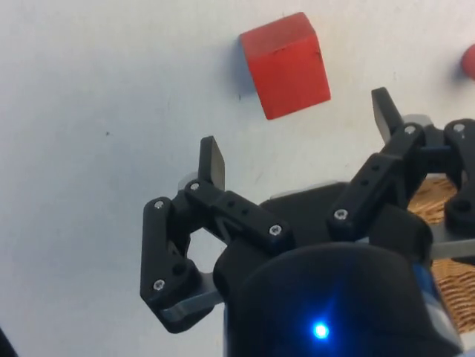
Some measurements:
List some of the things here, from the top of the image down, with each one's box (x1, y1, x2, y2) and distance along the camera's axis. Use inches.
- red cube: [240, 13, 331, 120], 11.4 in
- wicker basket: [410, 179, 475, 333], 19.7 in

